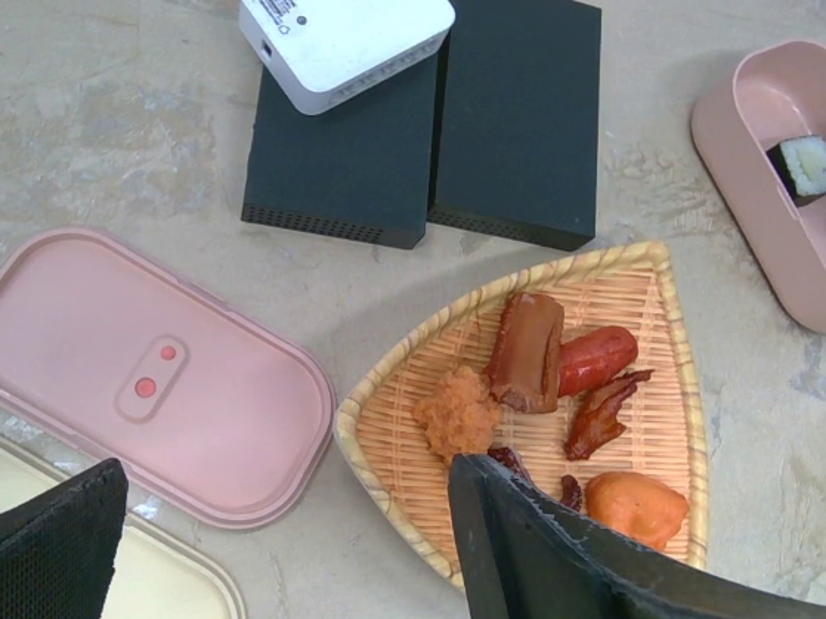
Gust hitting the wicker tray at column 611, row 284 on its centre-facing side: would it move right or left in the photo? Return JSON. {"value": "right"}
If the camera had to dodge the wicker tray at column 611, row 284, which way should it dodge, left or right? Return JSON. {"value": "left"}
